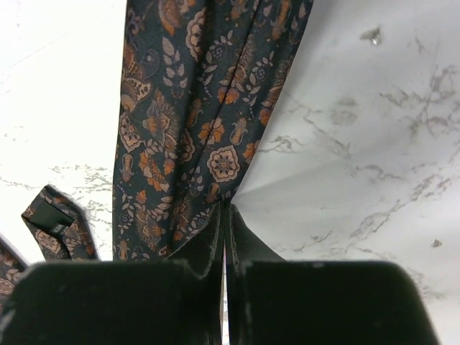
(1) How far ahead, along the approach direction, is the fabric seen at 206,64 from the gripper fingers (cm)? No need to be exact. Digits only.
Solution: 3
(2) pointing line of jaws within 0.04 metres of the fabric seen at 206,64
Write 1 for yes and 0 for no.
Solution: 0
